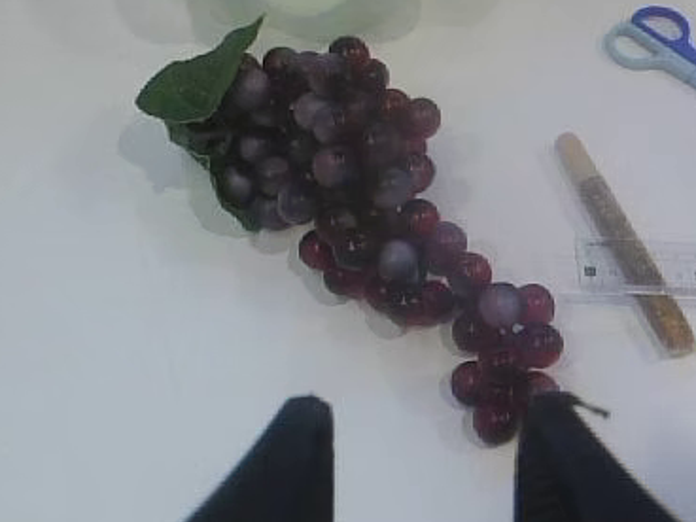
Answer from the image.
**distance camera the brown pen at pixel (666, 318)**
around 41.1 cm

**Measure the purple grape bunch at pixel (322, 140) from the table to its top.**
around 8.1 cm

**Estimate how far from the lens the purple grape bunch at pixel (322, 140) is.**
around 39.5 cm

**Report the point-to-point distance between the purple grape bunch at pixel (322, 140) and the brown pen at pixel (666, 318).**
around 17.0 cm

